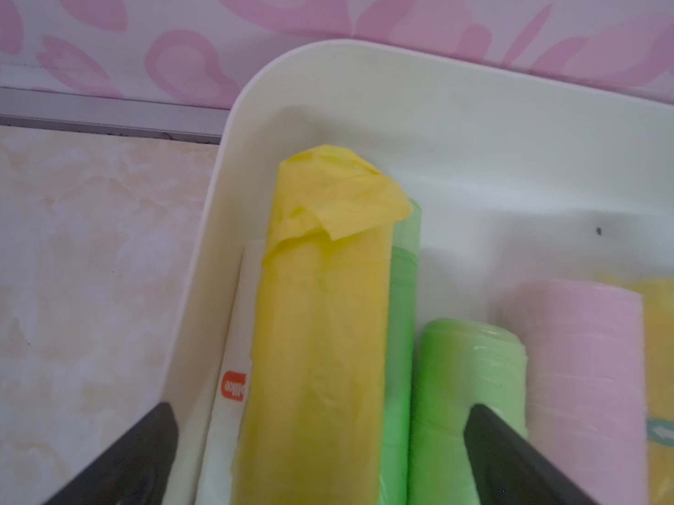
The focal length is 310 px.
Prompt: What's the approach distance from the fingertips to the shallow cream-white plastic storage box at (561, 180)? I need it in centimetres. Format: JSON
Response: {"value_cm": 11.2}

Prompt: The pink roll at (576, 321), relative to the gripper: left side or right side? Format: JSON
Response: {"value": "right"}

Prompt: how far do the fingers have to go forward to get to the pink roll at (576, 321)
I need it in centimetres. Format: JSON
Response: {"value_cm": 5.1}

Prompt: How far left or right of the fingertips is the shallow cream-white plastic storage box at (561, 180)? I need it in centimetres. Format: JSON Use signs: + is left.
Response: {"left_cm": -13.9}

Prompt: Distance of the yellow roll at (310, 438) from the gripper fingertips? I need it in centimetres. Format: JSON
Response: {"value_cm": 0.7}

